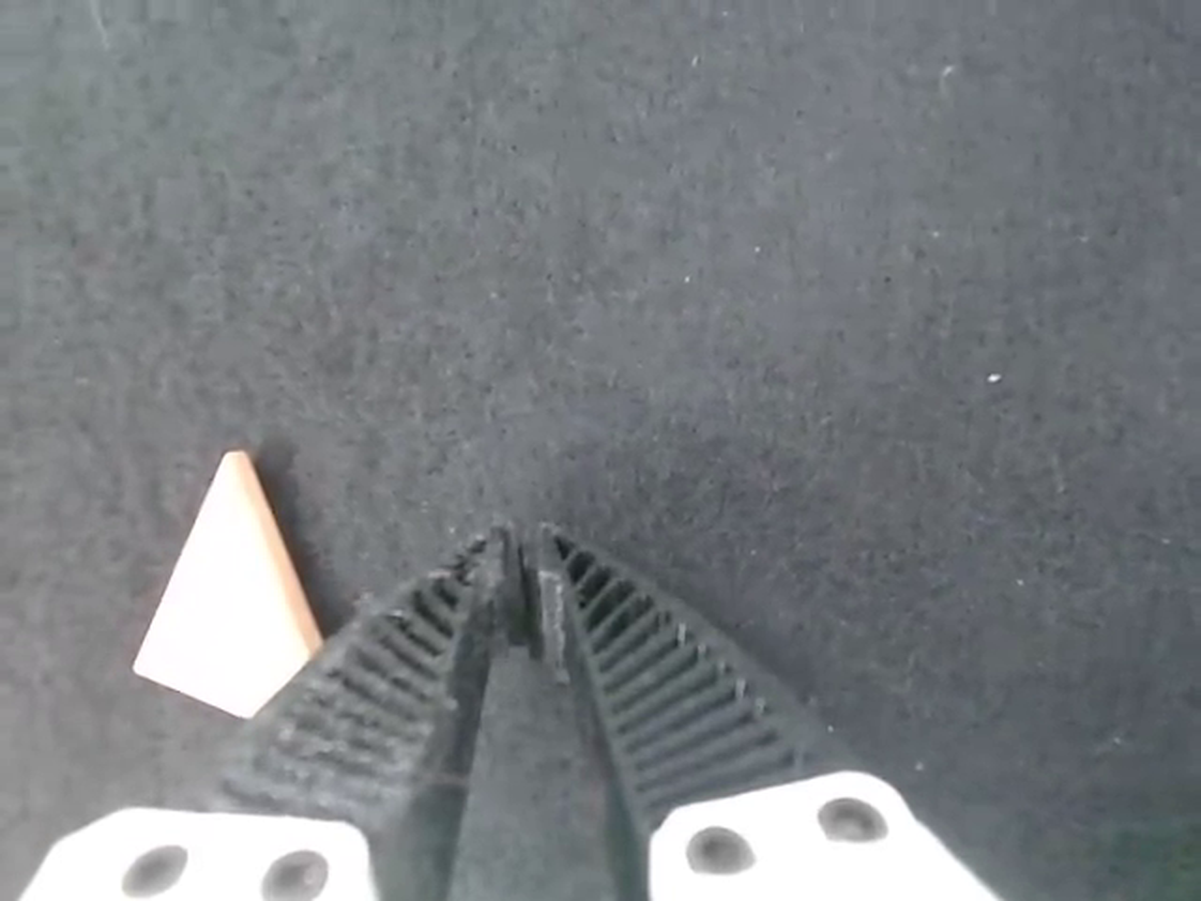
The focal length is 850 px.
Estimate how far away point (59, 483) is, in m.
0.134
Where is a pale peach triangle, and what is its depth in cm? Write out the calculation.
Position in the image: (224, 594)
Opposite edges: (178, 558), (314, 616)
Size in pixels = sqrt((314 - 178)^2 + (616 - 558)^2) = 148 px
True size: about 2.2 cm
Depth = focal length * true size / size in pixels = 850 * 2.2 / 148 = 12.6 cm
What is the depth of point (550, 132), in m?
0.132
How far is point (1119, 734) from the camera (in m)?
0.135
